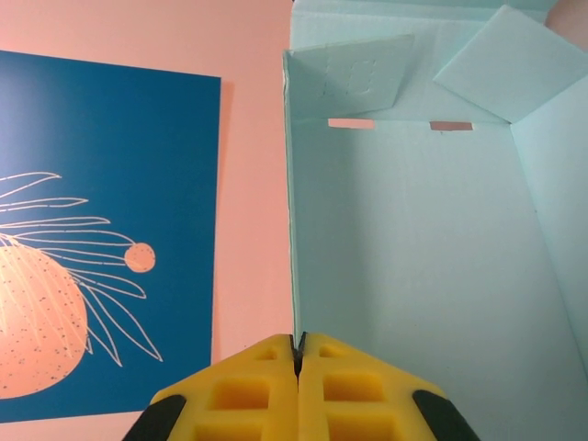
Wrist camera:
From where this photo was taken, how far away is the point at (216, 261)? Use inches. 18.0 in.
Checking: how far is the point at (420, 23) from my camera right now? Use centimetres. 11.8 cm.
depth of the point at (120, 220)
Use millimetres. 432 mm.
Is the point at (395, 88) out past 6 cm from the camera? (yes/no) Yes.
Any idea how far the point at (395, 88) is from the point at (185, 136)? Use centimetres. 36.2 cm.
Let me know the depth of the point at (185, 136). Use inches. 17.6 in.
